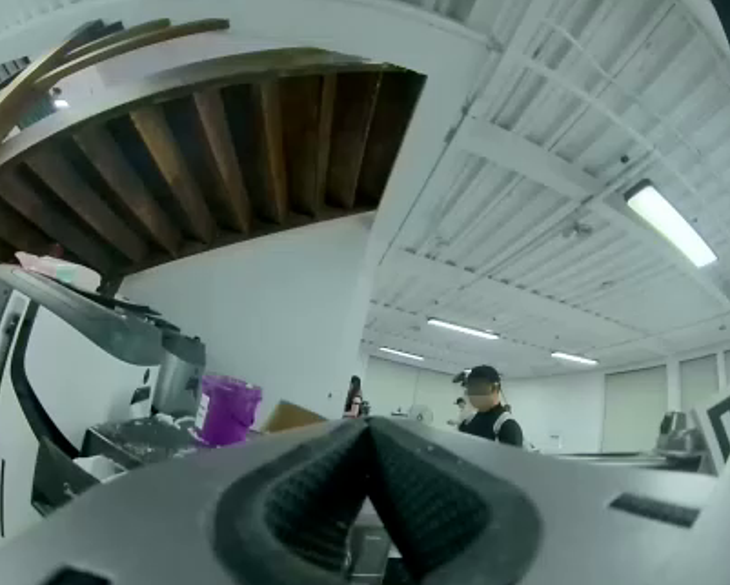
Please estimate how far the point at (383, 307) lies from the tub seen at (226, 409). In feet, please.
12.1
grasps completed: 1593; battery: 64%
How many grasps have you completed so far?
1593 grasps.
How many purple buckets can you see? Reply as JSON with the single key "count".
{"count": 1}
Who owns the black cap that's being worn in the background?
I can't tell who owns the cap just from looking at it.
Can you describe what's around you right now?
I'm in a large room with white walls and a white ribbed ceiling lit by long, bright lights. A wooden staircase seen from below rises on the left, above a machine and a purple container. Further back, a person in a black cap and dark top is standing.
